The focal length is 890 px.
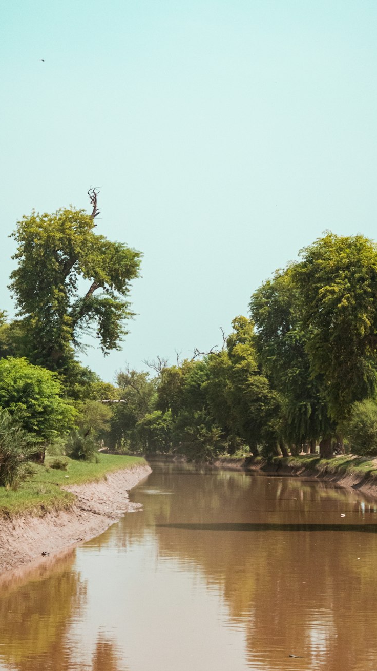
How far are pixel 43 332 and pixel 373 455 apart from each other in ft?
72.8

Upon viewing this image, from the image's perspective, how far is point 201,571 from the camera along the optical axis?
66.9 ft

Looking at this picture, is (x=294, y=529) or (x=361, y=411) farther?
(x=361, y=411)

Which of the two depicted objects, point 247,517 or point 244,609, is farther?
point 247,517

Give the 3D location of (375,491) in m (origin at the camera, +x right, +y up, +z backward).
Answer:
(10.32, -8.59, -49.65)

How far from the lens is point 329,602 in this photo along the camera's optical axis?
16731mm

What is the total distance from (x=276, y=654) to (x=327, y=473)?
2058 inches

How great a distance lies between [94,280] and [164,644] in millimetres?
45190

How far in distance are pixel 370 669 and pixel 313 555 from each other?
11797 millimetres

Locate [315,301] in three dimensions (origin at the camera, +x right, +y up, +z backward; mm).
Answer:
(4671, 1266, -32828)

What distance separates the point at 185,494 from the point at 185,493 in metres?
0.54

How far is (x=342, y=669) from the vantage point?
38.6 ft

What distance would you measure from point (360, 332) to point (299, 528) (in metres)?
6.99

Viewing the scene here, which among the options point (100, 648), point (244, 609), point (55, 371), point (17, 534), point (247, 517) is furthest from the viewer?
point (55, 371)

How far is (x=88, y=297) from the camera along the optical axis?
188ft

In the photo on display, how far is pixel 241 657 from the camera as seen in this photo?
12430 mm

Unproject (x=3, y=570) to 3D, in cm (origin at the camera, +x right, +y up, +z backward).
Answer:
(-401, -507, -1949)

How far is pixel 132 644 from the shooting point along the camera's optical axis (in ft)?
43.1

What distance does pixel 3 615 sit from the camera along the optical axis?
1475 centimetres

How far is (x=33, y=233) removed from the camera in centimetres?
5468

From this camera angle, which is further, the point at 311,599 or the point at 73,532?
the point at 73,532

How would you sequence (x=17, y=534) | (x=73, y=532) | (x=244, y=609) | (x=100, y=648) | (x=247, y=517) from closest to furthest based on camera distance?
(x=100, y=648) < (x=244, y=609) < (x=17, y=534) < (x=73, y=532) < (x=247, y=517)

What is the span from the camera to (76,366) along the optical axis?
55953 mm
